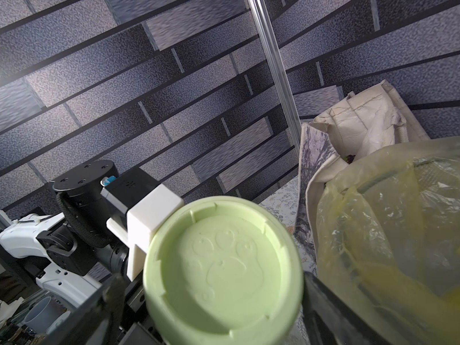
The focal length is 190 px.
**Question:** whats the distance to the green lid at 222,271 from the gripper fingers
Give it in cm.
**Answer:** 1.0 cm

